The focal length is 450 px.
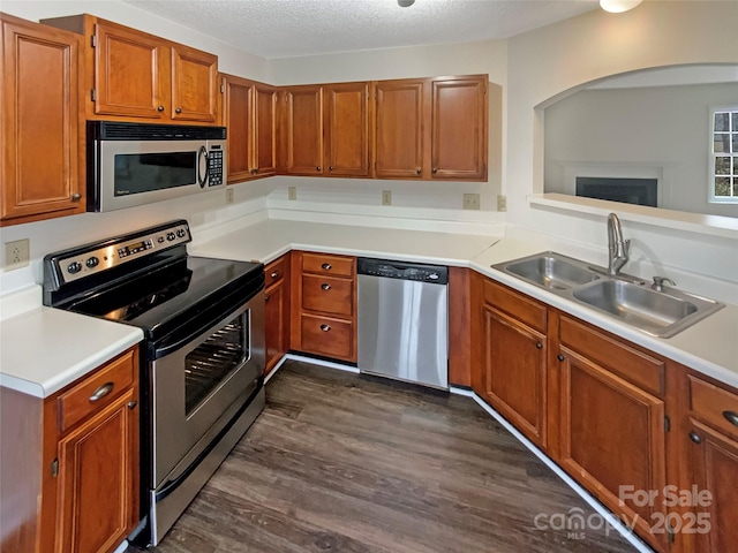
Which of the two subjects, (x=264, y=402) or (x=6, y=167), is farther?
(x=264, y=402)

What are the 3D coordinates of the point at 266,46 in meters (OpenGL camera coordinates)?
(-0.75, 1.68, -3.33)

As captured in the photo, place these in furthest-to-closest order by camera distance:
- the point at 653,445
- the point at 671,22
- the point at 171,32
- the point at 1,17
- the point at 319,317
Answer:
the point at 319,317 > the point at 171,32 > the point at 671,22 > the point at 653,445 > the point at 1,17

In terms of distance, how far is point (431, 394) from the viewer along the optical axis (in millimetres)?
3027

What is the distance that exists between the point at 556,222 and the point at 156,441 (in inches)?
100

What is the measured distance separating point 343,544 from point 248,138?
8.27ft

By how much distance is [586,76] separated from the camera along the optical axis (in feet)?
8.63

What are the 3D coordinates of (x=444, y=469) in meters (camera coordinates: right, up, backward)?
(0.38, -0.98, -2.31)

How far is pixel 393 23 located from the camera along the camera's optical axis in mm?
2775

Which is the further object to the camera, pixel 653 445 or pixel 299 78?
pixel 299 78

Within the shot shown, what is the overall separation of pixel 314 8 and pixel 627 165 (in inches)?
191

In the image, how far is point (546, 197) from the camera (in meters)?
3.02

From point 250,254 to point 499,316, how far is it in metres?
1.59

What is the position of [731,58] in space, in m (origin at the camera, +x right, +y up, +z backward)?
(1.57, 0.95, -1.97)

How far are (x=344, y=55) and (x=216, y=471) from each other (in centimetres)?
303

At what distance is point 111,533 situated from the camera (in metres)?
1.69

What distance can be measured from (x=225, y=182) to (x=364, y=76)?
152 cm

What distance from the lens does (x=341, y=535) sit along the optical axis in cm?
191

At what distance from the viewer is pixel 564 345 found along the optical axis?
2.10 metres

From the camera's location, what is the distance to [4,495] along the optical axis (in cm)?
147

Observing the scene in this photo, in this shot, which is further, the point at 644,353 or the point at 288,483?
the point at 288,483

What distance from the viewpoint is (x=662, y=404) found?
1646mm

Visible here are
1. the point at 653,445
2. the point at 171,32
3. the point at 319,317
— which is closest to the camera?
the point at 653,445
